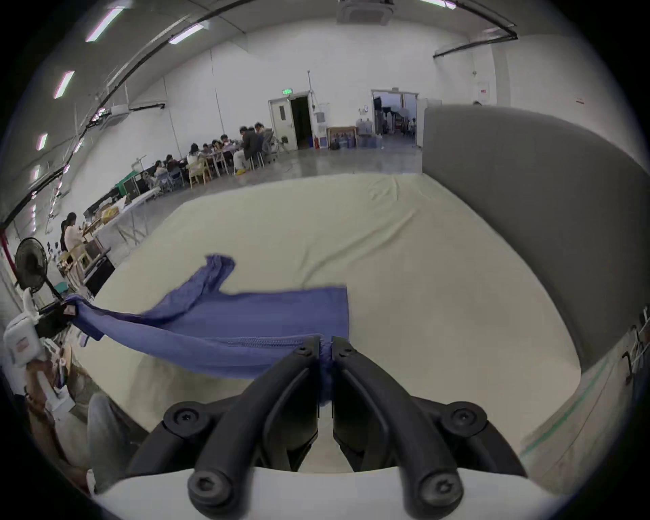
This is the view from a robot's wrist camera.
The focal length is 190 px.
* **the surface at [445, 152] distance from lens:** 84 centimeters
* **the surface at [352, 129] range from camera:** 536 centimeters
* **larger camera distance the surface at [372, 281] or the surface at [205, 126]:** the surface at [205, 126]
* **foreground pick, the surface at [211, 205] vs the surface at [183, 182]:** the surface at [211, 205]
* **the surface at [218, 386] depth value:** 28 centimeters
* **the surface at [205, 126] to the surface at [183, 182] straight line:** 296 centimeters
* **Euclidean the surface at [352, 129]–the surface at [211, 205]:** 600 centimeters
